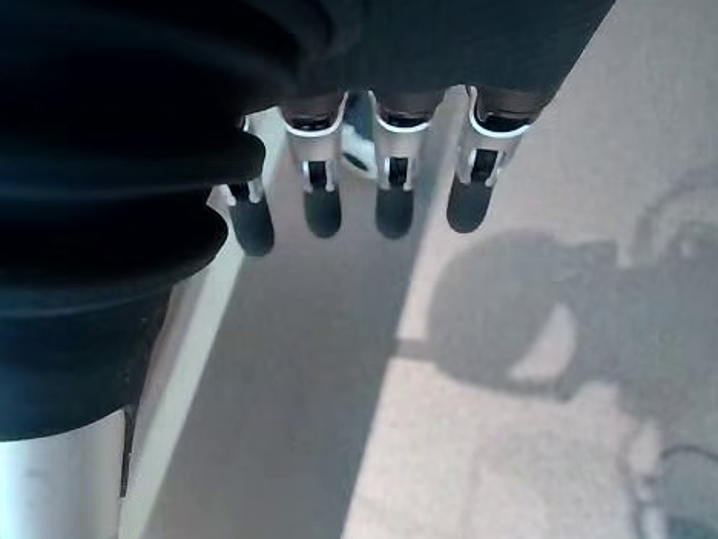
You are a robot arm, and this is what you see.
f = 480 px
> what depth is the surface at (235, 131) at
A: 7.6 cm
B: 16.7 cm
A
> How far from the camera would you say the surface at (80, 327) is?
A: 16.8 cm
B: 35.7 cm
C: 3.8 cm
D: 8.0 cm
D
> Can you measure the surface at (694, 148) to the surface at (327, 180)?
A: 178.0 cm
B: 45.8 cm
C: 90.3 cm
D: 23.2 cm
B
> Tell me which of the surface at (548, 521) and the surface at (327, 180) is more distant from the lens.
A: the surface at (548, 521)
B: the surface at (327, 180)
A
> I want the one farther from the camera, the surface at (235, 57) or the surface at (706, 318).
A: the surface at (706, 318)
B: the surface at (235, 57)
A
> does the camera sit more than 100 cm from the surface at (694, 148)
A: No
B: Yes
A
